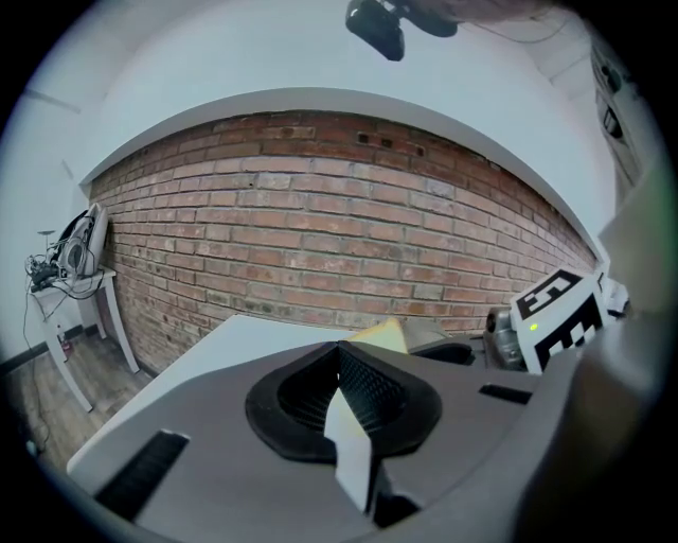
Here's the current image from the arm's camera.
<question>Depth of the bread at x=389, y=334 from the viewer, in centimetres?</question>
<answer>About 15 cm.</answer>
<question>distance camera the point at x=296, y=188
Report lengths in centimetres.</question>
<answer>About 45 cm.</answer>
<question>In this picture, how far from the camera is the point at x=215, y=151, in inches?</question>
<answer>About 16 in.</answer>
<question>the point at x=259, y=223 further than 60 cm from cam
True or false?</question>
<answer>False.</answer>
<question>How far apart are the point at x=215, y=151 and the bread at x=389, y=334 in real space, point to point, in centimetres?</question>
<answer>About 75 cm.</answer>
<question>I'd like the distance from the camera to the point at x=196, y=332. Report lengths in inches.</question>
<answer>About 21 in.</answer>
